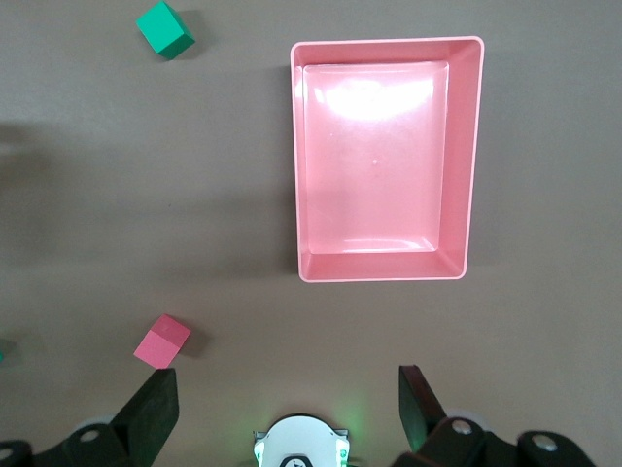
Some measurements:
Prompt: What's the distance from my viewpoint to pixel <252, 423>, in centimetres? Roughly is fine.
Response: 75

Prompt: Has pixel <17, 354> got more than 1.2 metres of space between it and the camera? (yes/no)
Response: no

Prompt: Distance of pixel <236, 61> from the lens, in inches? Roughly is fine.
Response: 22

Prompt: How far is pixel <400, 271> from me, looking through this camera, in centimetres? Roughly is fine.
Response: 57

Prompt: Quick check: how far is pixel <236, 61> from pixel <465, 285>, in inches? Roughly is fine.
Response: 21

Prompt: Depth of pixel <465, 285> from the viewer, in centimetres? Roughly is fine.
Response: 65

